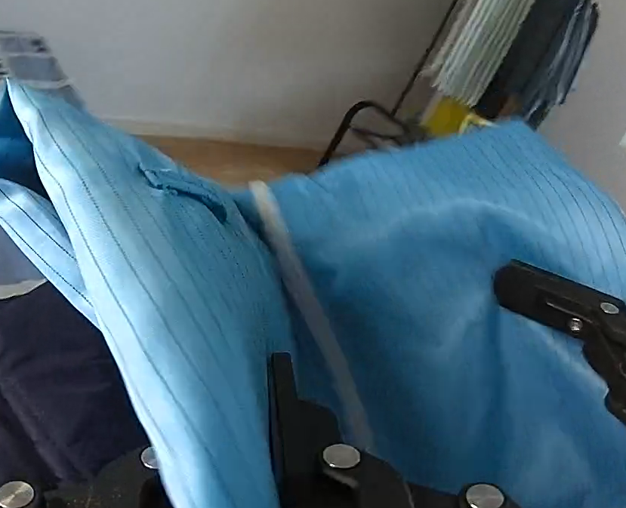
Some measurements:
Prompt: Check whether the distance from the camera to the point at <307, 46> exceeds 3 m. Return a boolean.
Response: false

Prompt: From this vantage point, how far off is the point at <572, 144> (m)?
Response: 2.47 m

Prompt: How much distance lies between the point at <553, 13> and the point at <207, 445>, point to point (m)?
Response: 2.10 m

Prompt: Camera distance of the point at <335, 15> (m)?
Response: 1.56 m

